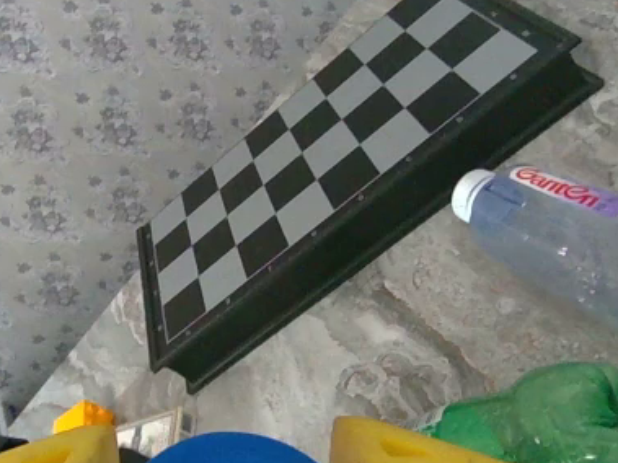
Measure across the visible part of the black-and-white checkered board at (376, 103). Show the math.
Physical size ≈ 32.6 cm
Opposite edges: (157, 272), (497, 11)
Size in pixels = √((497 − 157)² + (272 − 11)²) = 429 px
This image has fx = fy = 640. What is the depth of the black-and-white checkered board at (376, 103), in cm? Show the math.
Depth = focal length × physical size ÷ size in pixels = 640 × 32.6 ÷ 429 = 48.6 cm
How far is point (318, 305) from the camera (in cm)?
45.0
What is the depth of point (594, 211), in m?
0.289
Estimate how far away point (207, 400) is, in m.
0.471
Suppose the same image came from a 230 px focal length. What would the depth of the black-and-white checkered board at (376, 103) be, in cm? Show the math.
Depth = focal length × physical size ÷ size in pixels = 230 × 32.6 ÷ 429 = 17.5 cm
